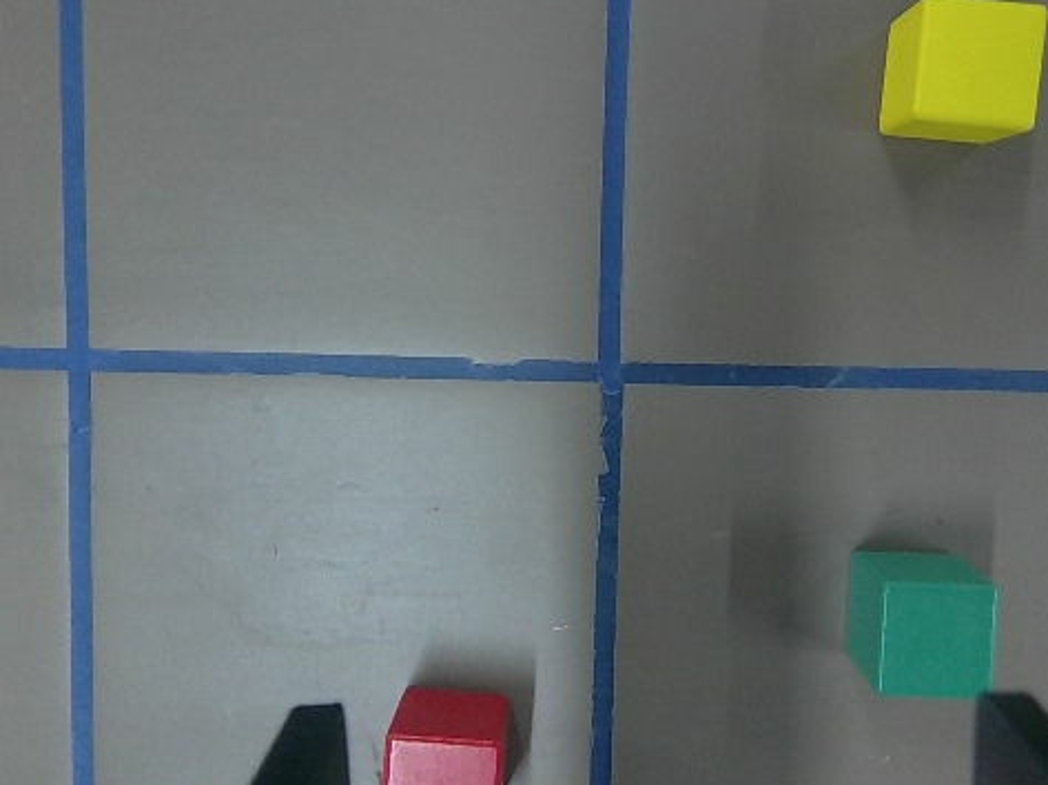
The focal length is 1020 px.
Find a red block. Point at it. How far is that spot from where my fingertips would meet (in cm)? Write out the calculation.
Where the fingertips would meet: at (652, 720), depth ≈ 16.0 cm
Red block: at (446, 741), depth ≈ 43.9 cm
Ahead = object depth - fingertip depth = 43.9 - 16.0 = 27.9 cm
Right of the fingertips ≈ -6.8 cm
Down from the fingertips ≈ 11.1 cm
Total distance = sqrt(ahead^2 + right^2 + down^2) = sqrt(27.9^2 + (-6.8)^2 + 11.1^2) = 30.8 cm
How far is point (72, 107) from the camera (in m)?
0.456
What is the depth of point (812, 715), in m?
0.483
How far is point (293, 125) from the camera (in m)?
0.458
